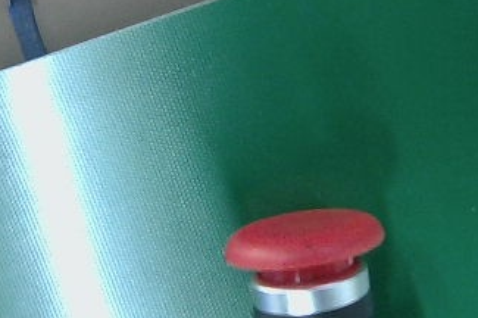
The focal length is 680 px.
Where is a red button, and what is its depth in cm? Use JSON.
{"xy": [299, 249], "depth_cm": 16.0}
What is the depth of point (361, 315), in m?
0.16
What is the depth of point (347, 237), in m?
0.16
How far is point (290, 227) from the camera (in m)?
0.17
